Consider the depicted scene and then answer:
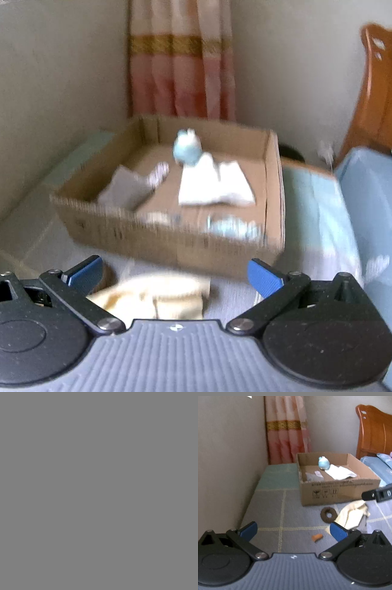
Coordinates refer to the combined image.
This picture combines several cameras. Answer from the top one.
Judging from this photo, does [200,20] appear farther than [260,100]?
No

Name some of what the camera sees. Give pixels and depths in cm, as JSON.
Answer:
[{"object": "cream cloth", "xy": [153, 294], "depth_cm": 20.4}, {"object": "box", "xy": [171, 238], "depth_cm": 20.8}]

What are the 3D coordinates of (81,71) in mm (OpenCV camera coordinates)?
(-264, -301, 423)

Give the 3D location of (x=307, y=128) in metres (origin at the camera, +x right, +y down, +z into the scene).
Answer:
(0.584, -0.347, 1.025)

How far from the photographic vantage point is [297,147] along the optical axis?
1.105 m

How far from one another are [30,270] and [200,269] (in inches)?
8.84

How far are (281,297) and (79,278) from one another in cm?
8.9

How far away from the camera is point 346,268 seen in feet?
0.819

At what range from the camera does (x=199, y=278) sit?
243 millimetres

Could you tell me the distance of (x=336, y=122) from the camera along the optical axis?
3.114 feet

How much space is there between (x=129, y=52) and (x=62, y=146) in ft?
1.341

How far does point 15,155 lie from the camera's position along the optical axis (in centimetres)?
30.4

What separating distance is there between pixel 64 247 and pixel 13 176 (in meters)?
0.192

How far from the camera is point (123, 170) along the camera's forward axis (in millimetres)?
322

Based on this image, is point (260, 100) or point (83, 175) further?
point (260, 100)

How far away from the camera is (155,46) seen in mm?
565

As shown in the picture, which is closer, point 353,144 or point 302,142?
point 353,144

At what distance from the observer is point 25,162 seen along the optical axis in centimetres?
33.1
